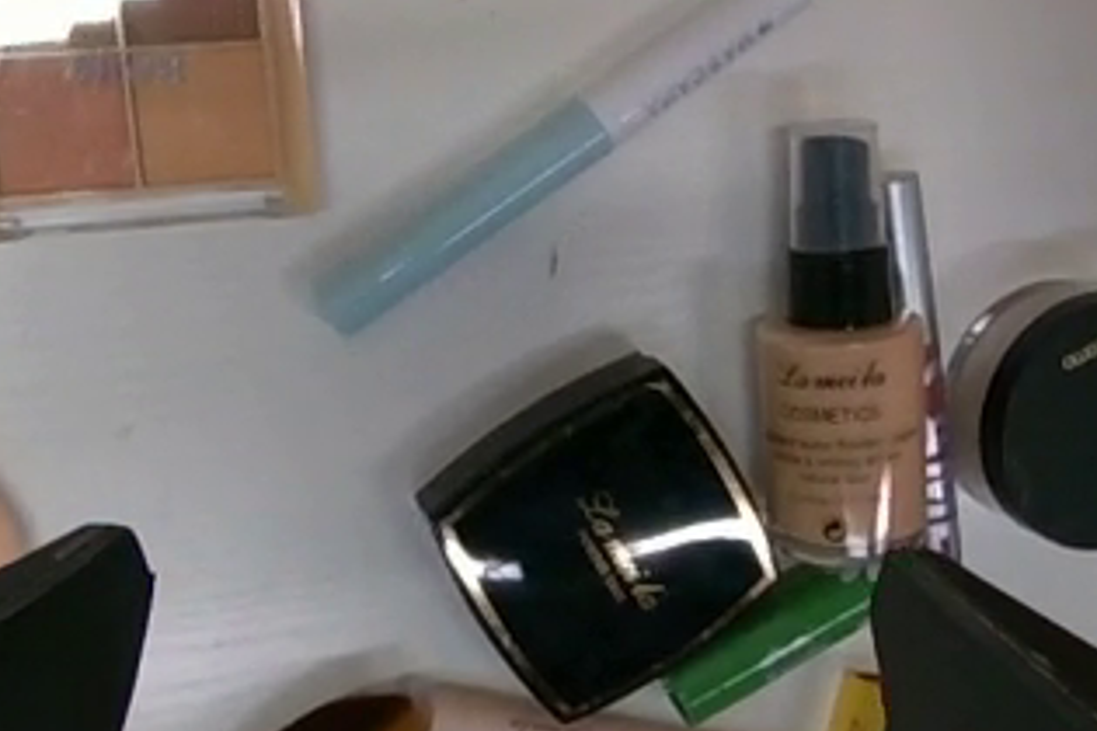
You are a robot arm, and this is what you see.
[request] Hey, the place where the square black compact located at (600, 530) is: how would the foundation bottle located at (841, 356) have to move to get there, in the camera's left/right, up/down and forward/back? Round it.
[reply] 5 centimetres left / 4 centimetres down / 1 centimetre forward
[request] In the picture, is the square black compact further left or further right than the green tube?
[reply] left
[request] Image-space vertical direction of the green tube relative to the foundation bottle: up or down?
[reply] down
